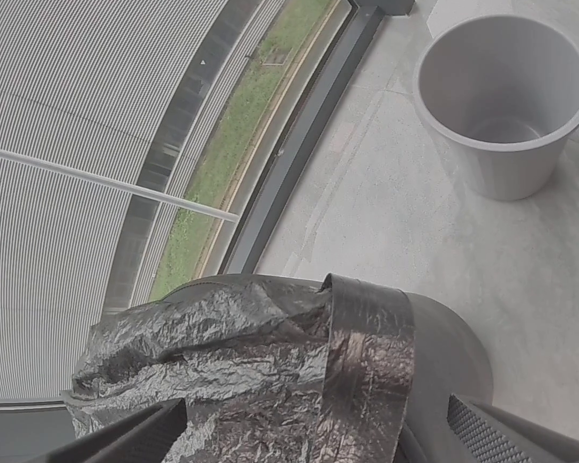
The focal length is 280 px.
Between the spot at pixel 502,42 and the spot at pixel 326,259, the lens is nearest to the spot at pixel 502,42.
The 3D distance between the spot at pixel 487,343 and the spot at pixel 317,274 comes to 389 mm.
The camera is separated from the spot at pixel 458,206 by 467 mm.
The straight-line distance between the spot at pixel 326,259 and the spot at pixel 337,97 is 446 mm.
